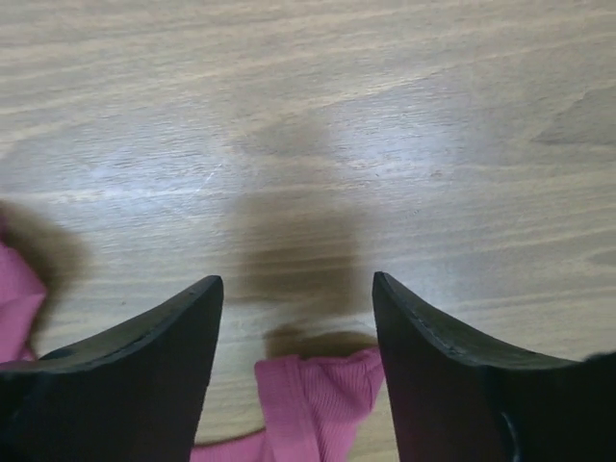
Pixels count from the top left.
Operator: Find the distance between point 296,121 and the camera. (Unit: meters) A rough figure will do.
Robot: About 0.16m.
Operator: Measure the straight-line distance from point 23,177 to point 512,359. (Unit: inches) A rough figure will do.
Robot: About 8in.
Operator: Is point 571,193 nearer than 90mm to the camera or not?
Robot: No.
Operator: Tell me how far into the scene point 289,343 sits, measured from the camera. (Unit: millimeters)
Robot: About 182mm.
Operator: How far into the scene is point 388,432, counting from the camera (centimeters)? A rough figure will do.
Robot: About 19cm.
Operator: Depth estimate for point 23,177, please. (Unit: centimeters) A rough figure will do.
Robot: About 16cm.
